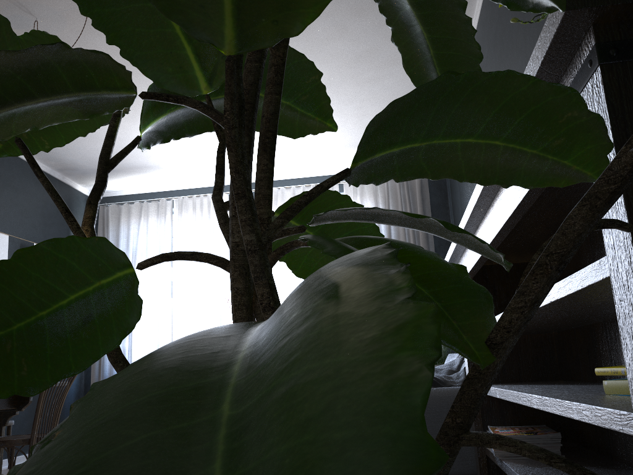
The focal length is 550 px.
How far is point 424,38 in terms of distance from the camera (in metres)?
0.57

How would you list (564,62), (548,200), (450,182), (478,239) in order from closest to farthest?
1. (478,239)
2. (564,62)
3. (548,200)
4. (450,182)

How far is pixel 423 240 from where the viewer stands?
19.2 ft

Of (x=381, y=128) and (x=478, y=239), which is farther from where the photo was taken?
(x=381, y=128)

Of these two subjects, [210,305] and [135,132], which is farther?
[210,305]

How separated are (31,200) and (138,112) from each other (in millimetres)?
1733

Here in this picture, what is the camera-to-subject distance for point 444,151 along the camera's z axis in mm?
434

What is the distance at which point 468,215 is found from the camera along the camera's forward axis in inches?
66.0

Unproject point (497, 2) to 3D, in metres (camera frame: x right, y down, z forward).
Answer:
(0.18, -0.24, 0.54)

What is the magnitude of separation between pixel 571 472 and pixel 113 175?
6516 mm

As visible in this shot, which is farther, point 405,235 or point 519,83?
point 405,235

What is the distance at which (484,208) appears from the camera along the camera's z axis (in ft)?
5.17

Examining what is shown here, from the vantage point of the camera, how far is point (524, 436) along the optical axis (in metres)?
1.90

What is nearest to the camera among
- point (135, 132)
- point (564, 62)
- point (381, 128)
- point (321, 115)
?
point (381, 128)

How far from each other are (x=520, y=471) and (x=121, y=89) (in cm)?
170

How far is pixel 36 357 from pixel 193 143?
17.6ft

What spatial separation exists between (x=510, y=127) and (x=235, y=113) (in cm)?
21

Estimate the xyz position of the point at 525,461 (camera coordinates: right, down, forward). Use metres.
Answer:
(0.71, 0.73, 1.85)

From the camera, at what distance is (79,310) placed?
1.23ft

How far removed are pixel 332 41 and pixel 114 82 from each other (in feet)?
12.5

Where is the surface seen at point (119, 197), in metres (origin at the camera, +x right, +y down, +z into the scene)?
(-2.42, -0.60, 6.74)

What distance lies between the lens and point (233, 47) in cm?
30

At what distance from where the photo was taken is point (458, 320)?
307 millimetres
